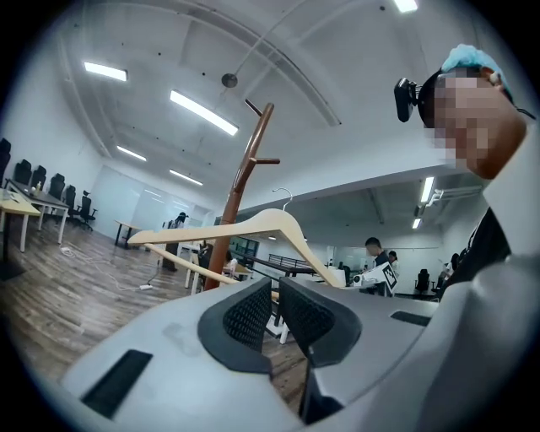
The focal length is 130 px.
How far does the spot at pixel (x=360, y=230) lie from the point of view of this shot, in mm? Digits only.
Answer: 5433
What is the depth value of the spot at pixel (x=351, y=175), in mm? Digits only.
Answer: 1459
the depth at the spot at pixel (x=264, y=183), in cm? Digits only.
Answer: 311.3
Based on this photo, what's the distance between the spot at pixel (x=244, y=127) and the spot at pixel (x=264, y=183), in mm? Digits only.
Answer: 1410
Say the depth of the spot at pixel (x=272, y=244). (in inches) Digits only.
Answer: 288.5
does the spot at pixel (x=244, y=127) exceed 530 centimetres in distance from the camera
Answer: No
